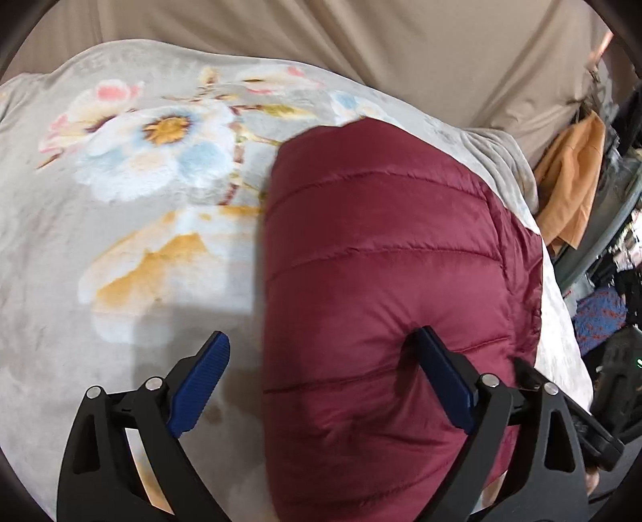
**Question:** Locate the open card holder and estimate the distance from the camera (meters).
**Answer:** can't see any open card holder

